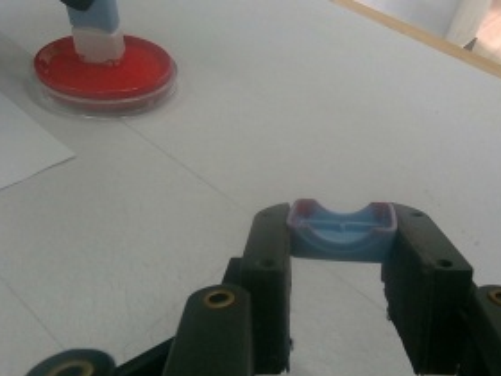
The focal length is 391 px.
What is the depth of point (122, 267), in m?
0.155
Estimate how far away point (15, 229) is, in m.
0.158
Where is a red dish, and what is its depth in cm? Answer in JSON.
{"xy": [104, 67], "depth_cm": 23.0}
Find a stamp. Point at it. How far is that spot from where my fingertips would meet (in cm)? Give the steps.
Where the fingertips would meet: at (334, 236), depth ≈ 11.2 cm
Stamp: at (101, 29), depth ≈ 21.8 cm
Ahead = object depth − fingertip depth = 21.8 − 11.2 = 10.6 cm
Right of the fingertips ≈ -12.3 cm
Down from the fingertips ≈ -11.1 cm
Total distance = √(ahead² + right² + down²) = √(10.6² + (-12.3)² + (-11.1)²) = 19.7 cm
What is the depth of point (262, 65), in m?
0.293
